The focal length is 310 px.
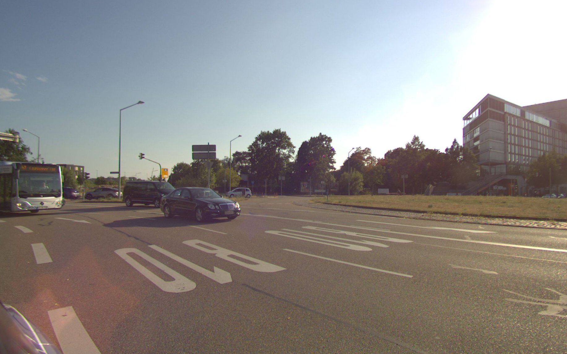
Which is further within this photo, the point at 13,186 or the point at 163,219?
the point at 13,186

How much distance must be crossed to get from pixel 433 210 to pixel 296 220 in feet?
23.8

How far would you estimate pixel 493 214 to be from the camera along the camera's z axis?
13.2m

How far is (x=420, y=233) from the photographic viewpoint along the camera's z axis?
947 cm

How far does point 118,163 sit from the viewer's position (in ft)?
107

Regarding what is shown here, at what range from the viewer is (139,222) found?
1344 cm

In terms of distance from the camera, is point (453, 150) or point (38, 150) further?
point (453, 150)

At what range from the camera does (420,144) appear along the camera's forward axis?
2717 inches

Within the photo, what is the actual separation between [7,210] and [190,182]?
129 feet

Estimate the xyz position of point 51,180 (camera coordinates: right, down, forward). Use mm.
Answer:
(-14412, 185, 18927)

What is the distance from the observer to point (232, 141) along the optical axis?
5339cm

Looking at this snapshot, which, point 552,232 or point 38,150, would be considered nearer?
point 552,232

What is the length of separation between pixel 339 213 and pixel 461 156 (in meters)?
60.7

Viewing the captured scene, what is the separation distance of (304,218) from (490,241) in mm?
7515

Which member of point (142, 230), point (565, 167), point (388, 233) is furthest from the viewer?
point (565, 167)

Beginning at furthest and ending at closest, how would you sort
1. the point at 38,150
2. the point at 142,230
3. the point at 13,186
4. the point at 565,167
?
the point at 565,167
the point at 38,150
the point at 13,186
the point at 142,230

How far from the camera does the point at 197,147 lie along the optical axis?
1029 inches

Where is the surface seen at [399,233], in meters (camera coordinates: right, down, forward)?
(3.54, 1.68, 9.49)

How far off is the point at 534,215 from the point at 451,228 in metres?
5.04

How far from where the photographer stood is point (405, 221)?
1282 cm

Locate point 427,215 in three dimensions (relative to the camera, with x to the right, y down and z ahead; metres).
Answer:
(6.52, 1.71, 14.13)

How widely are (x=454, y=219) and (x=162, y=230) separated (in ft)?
37.2

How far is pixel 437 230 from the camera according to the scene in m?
10.1
